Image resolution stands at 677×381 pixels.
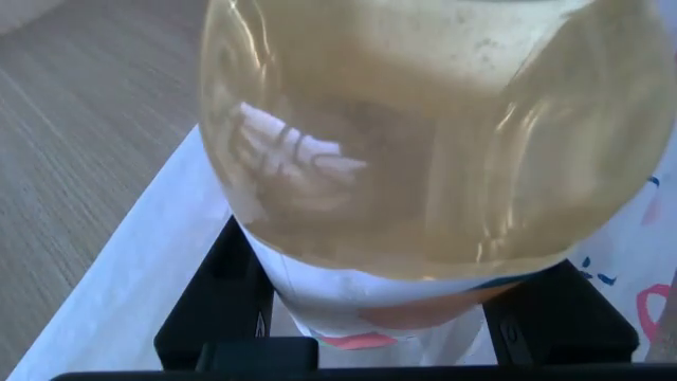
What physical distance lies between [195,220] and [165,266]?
0.110 feet

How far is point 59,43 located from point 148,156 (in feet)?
0.67

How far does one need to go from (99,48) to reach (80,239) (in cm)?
21.3

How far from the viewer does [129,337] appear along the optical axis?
0.647 ft

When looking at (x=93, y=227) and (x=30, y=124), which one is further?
(x=30, y=124)

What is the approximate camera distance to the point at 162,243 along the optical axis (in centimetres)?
22.4

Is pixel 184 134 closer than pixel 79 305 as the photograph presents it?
No

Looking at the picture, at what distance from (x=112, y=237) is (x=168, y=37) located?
211 millimetres

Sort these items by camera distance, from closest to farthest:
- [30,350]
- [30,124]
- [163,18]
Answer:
[30,350], [30,124], [163,18]

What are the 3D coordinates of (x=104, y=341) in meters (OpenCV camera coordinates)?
(-0.135, 0.088, 0.198)

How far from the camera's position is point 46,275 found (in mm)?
221

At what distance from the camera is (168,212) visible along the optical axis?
0.24 m

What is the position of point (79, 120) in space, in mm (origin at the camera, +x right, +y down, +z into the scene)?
(-218, -58, 290)

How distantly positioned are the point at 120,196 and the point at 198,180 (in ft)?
0.19

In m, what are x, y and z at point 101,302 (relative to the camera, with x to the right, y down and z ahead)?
(-0.144, 0.069, 0.209)

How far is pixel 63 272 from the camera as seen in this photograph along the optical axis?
0.724 feet

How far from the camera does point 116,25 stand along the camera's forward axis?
35.6cm

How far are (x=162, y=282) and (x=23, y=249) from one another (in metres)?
0.11

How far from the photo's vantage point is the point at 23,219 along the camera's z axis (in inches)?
9.61

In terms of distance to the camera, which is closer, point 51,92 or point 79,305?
point 79,305

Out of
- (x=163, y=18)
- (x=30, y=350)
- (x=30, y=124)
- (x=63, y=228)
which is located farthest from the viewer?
(x=163, y=18)

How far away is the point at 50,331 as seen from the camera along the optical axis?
0.20m

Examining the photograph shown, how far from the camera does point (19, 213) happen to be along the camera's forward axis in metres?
0.25
